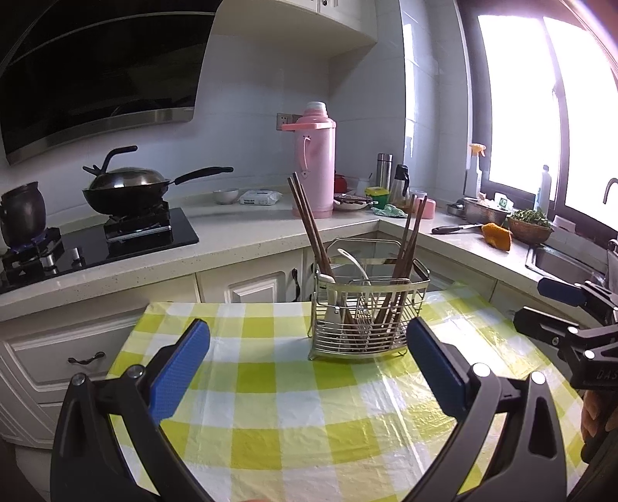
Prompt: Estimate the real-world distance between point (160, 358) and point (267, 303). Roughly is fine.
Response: 0.41 m

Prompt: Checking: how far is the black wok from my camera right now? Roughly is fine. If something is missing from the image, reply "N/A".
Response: 0.47 m

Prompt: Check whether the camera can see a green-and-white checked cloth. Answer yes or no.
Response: yes

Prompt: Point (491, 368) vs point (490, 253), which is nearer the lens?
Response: point (491, 368)

